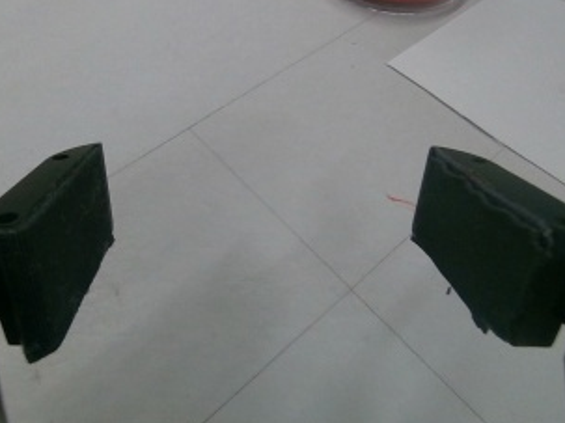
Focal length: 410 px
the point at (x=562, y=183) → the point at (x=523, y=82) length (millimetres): 55
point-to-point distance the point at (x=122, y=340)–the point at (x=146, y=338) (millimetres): 8
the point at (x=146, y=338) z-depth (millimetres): 125
